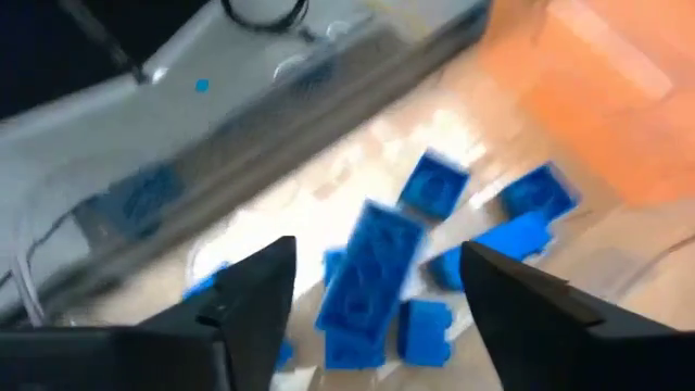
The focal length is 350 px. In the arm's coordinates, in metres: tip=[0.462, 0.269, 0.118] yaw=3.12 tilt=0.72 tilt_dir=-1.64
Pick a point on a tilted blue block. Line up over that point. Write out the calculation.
Tilted blue block: pixel (371, 276)
Where the gripper would land: (363, 290)
Error right in the picture ≈ 0.005 m
Error up in the picture ≈ 0.007 m
Picture right, in the arm's axes = (cos(yaw), sin(yaw)) = (cos(3.12), sin(3.12)) = (-1.000, 0.022)
Picture up, in the arm's axes = (-sin(yaw), cos(yaw)) = (-0.022, -1.000)
Move = error right × picture right + error up × picture up = 0.005 × (-1.000, 0.022) + 0.007 × (-0.022, -1.000) = (-0.005, -0.007) m
New position = tip + move = (0.462, 0.269) + (-0.005, -0.007) = (0.457, 0.262) m
Length of the move = √((-0.005)² + (-0.007)²) = 0.009 m
Already lined up (within 0.02 m)? 0.009 < 0.02, so yes
